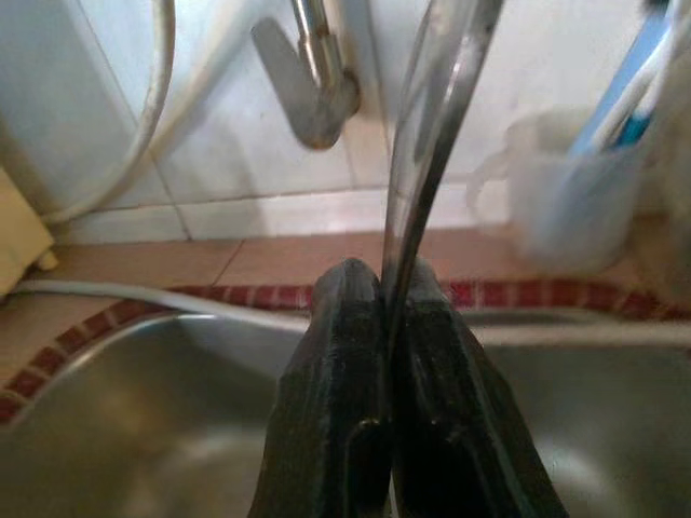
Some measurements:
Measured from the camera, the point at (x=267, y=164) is 333 millimetres away.
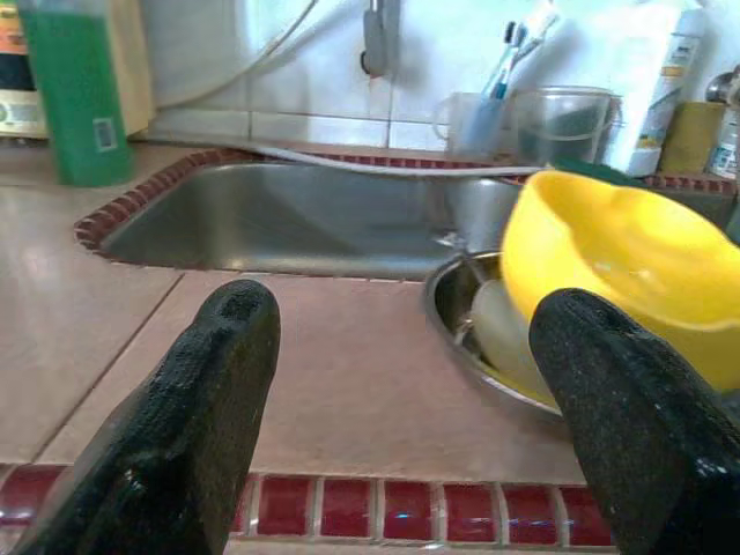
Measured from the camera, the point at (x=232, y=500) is 77 millimetres away.
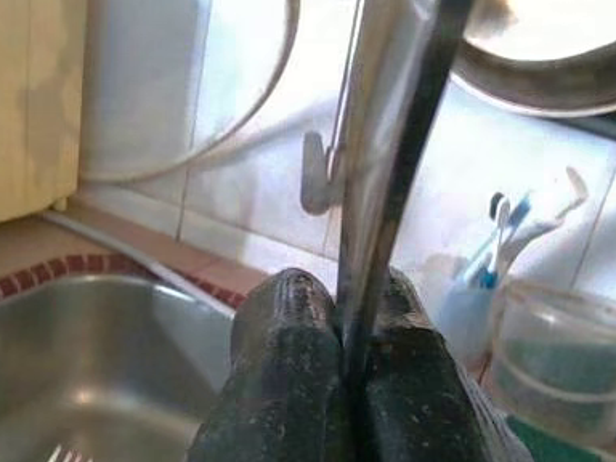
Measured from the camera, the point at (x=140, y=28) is 655 millimetres away.
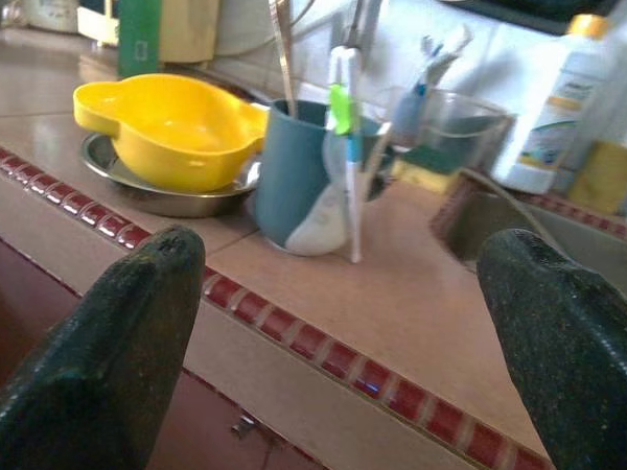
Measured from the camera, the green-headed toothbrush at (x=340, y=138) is 242 millimetres away.
